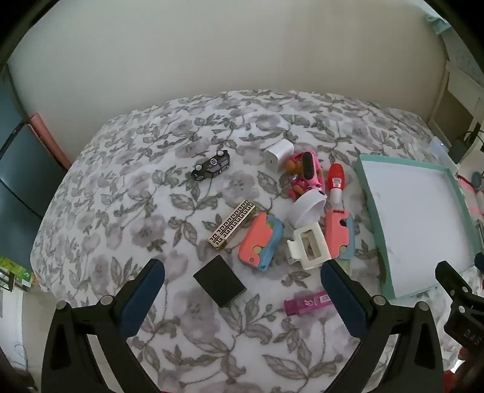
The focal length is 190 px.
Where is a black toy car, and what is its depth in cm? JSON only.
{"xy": [219, 163], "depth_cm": 29.8}
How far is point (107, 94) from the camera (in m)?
0.540
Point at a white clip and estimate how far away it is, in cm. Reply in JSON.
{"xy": [311, 232], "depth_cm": 21.2}
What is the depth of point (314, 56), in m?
0.377
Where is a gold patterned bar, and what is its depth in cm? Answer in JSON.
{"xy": [219, 239], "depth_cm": 23.8}
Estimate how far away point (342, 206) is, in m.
0.251
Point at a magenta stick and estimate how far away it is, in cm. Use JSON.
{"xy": [308, 303], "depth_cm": 18.4}
